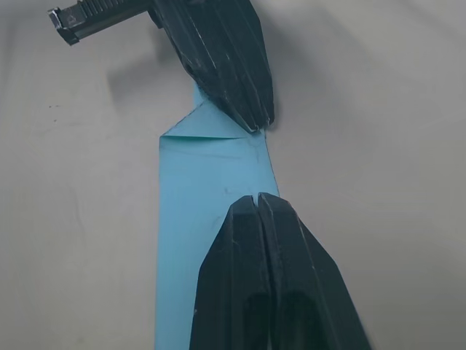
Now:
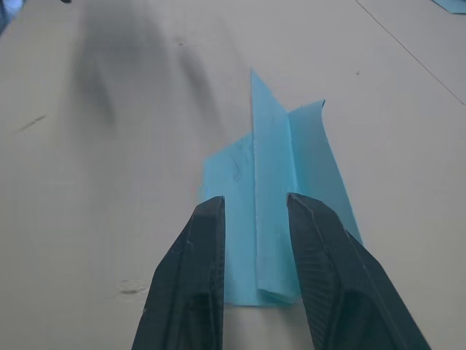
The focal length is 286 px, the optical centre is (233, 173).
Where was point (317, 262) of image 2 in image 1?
on the gripper
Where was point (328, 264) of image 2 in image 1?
on the gripper
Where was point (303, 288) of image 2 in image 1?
on the gripper
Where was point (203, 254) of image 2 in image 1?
on the gripper
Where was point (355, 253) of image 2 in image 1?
on the gripper
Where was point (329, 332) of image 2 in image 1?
on the gripper
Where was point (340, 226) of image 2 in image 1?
on the gripper
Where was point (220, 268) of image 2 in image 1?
on the gripper
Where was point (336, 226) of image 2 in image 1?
on the gripper
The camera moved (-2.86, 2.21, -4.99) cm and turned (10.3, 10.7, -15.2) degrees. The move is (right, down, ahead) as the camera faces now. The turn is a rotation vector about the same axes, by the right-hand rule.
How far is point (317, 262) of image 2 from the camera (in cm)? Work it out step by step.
In image 1: it moves with the camera, so can't triangulate
Depth by eye ≈ 6.9 cm
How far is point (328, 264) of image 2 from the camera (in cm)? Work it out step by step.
In image 1: it moves with the camera, so can't triangulate
Depth by eye ≈ 6.4 cm
